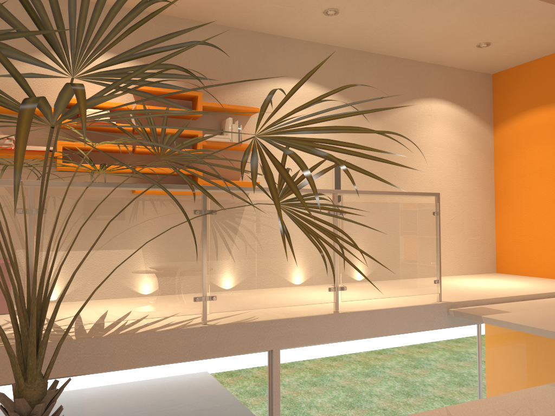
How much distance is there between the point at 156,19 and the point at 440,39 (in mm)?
2919

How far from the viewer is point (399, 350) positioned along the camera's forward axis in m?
3.74

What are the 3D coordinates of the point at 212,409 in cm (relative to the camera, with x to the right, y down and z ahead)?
(-42, 129, 308)

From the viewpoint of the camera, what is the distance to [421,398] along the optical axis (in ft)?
12.5

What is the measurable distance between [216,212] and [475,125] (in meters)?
4.33

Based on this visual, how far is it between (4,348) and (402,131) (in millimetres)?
4553

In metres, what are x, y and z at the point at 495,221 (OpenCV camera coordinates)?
(2.83, 0.18, 6.24)

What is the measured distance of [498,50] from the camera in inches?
214

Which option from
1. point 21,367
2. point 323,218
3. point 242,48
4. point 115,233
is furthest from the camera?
point 242,48

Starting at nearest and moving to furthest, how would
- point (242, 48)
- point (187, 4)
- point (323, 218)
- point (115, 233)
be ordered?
point (115, 233), point (323, 218), point (187, 4), point (242, 48)

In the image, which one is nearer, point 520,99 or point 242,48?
point 242,48

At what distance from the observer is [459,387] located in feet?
13.1

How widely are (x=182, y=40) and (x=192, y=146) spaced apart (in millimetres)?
1005

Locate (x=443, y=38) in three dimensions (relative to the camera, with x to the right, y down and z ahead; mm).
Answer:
(1758, -1792, 5086)

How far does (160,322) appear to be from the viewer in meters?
3.19

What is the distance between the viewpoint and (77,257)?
2.77m

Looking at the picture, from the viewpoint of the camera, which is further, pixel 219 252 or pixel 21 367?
pixel 219 252

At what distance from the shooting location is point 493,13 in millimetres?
4474

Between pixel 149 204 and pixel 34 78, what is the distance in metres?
1.92

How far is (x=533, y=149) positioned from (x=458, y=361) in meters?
3.08

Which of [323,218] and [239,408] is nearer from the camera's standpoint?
[239,408]

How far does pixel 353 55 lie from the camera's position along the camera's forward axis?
5368 millimetres

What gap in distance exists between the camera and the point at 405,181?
5625 millimetres
